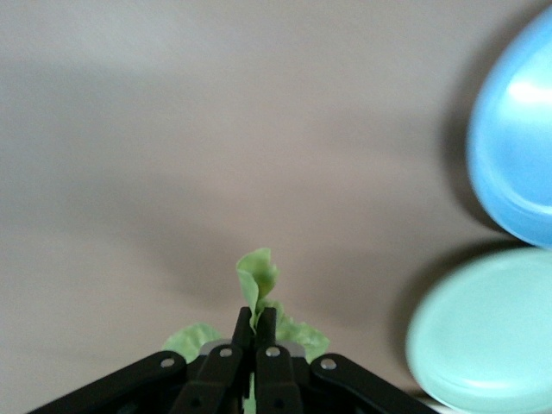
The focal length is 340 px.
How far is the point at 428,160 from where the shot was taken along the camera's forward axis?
279mm

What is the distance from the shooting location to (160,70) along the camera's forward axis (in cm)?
26.5

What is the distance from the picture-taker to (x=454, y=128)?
269 millimetres

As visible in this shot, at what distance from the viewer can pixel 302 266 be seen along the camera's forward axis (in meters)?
0.32

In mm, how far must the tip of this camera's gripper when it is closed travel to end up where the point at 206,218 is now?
164

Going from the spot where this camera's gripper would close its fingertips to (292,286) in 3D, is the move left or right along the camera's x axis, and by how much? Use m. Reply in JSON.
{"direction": "right", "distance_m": 0.024}

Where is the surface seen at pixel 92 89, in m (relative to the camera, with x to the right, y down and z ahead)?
(-0.153, -0.100, 0.272)

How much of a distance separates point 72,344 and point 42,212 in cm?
15.9

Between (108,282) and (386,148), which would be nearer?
(386,148)

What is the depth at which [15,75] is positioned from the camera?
0.27 metres

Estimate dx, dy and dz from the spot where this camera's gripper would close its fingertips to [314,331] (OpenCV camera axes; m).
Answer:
(0.029, 0.000, 0.007)

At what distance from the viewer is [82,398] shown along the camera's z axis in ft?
0.32

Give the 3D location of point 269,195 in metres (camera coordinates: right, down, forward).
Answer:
(-0.008, -0.014, 0.297)

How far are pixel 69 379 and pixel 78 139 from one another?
0.956ft

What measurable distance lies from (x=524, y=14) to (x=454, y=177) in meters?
0.12

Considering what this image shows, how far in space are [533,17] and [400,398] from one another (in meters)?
0.28

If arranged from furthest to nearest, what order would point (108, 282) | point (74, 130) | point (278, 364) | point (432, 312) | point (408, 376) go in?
point (408, 376), point (108, 282), point (432, 312), point (74, 130), point (278, 364)

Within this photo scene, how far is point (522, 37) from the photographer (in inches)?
9.58

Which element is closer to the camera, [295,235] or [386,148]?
[386,148]

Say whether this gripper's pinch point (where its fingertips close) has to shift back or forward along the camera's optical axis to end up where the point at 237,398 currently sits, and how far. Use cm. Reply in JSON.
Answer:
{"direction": "back", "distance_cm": 4.9}

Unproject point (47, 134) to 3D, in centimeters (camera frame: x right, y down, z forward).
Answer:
(-20.1, -6.6, 28.7)

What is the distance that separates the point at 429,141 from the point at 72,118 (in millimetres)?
300

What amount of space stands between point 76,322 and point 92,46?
11.00 inches

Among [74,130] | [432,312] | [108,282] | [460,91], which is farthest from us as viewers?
[108,282]

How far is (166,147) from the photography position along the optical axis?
0.29 meters

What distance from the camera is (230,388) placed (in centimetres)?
9.9

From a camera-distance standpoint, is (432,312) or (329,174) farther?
(432,312)
